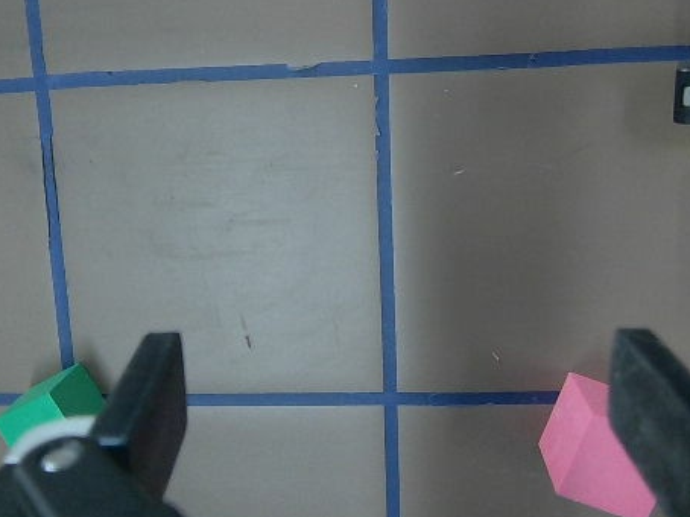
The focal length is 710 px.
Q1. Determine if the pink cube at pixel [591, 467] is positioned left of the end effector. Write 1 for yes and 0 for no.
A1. 0

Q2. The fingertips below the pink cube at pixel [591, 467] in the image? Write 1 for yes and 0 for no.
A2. 0

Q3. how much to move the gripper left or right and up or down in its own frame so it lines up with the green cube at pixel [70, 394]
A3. left: 21.4 cm / down: 18.7 cm

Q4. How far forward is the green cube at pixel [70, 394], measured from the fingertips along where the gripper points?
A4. about 30.9 cm

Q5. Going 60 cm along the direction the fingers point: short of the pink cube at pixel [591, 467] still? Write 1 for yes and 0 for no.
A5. 0

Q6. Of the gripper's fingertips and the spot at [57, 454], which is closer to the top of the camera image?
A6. the gripper's fingertips

